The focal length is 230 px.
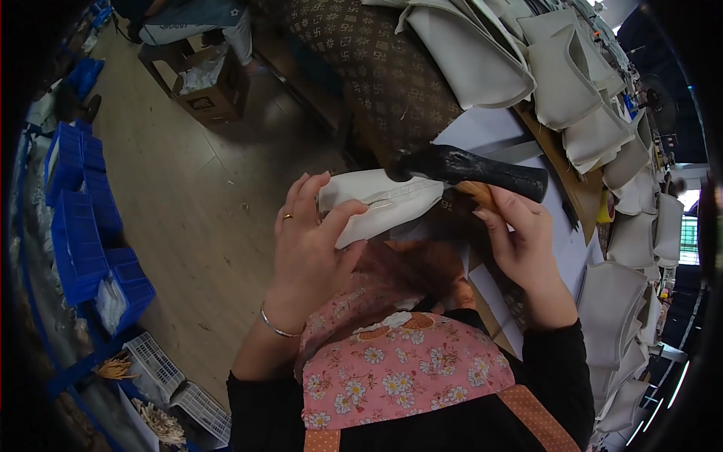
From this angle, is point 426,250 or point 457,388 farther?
point 426,250

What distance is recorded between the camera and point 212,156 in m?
0.922

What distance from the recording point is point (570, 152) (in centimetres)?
29.7

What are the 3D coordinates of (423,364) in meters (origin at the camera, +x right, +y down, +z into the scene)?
(0.063, 0.146, 0.214)

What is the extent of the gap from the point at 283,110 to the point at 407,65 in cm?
86.7

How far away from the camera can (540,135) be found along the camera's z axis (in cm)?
32.3

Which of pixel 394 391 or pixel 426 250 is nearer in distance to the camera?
pixel 394 391

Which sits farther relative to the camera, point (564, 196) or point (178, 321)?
point (178, 321)

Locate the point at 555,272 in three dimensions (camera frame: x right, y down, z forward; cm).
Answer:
(21.3, 4.7, 19.0)

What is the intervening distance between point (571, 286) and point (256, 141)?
1310 millimetres

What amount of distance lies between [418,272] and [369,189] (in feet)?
1.106

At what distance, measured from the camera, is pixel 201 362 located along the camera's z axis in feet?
3.165

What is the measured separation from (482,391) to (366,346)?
0.142 m

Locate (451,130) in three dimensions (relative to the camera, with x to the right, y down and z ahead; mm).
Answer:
(135, -154, 316)

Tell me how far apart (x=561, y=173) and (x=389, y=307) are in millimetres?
434

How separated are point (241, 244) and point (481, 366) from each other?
105.2cm

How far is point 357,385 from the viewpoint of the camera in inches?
7.52

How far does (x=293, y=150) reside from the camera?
99.3 cm

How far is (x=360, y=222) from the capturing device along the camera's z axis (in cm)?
26.3

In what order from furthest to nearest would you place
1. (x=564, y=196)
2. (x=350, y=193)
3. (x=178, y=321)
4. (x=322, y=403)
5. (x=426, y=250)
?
(x=178, y=321) > (x=426, y=250) > (x=564, y=196) > (x=350, y=193) > (x=322, y=403)

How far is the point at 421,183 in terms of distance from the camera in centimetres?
27.6

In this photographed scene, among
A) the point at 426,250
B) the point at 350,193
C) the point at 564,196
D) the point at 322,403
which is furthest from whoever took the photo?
the point at 426,250

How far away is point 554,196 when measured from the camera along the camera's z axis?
373 mm
